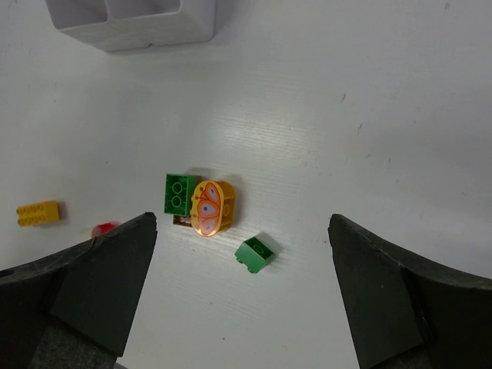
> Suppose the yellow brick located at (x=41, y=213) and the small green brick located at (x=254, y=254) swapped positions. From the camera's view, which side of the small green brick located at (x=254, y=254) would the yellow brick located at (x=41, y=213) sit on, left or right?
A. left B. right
B
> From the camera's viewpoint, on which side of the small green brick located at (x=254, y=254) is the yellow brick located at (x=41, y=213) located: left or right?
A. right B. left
B
